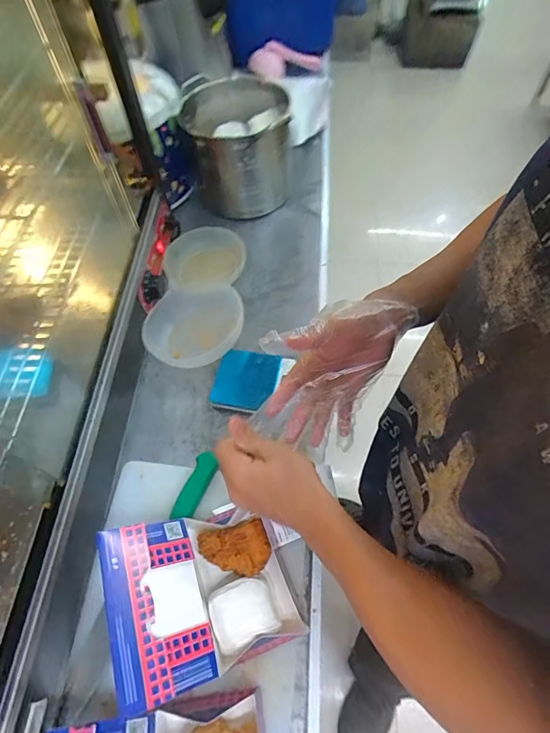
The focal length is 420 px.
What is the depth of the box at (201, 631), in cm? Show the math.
Edge pixels: (107, 627), (306, 627)
True span ≈ 23.4 cm
Apparent span = 306 - 107 = 199 px
Distance from the camera = focal length × true span / apparent span = 420 × 23.4 / 199 = 49.4 cm
